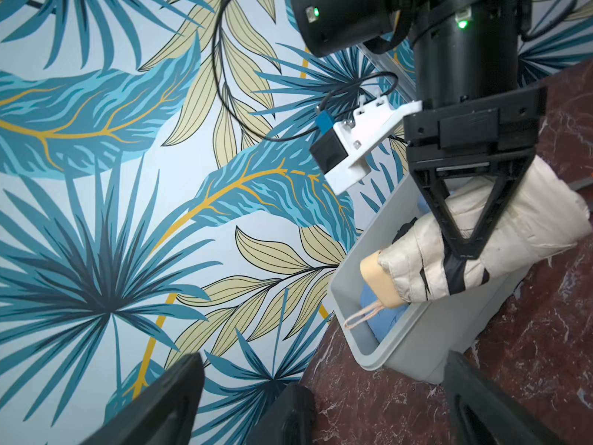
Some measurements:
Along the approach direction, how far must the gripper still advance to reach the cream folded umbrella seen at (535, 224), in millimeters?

81 millimeters in the pointing direction.

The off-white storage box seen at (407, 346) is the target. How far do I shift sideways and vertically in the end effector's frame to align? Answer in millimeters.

It's 109 millimeters right and 183 millimeters down in the gripper's frame.

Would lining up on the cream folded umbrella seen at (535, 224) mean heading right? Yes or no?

yes

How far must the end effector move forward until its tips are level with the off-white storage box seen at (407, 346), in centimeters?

15.0 centimeters ahead.

